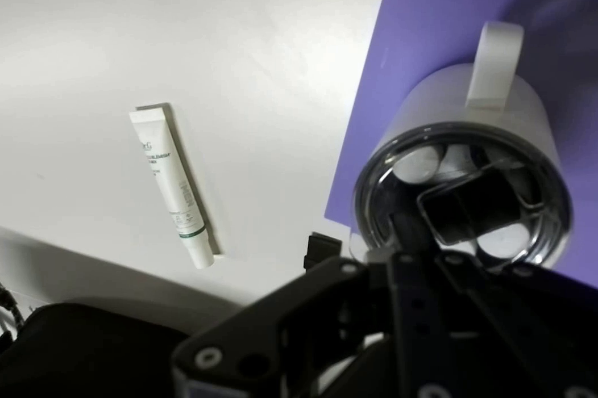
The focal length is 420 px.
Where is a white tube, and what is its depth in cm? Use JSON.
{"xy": [146, 118], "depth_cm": 31.9}
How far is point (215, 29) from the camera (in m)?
0.272
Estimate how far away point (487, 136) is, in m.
0.149
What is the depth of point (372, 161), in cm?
17.6
